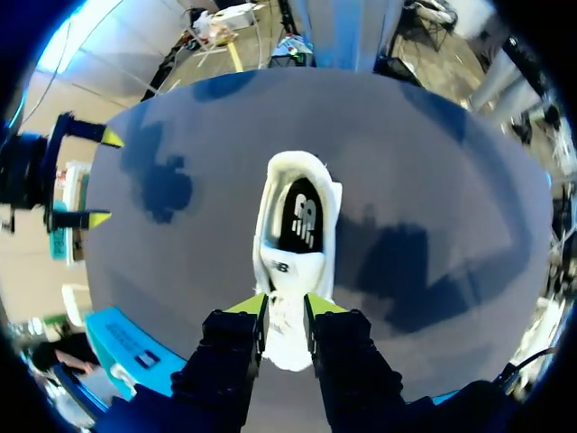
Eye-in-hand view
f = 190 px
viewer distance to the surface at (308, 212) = 221 mm
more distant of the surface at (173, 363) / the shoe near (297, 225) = the surface at (173, 363)
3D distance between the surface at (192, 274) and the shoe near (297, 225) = 217 mm
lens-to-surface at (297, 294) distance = 169 mm
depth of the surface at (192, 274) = 302 mm
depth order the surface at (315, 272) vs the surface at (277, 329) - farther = the surface at (277, 329)
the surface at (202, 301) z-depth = 298 mm
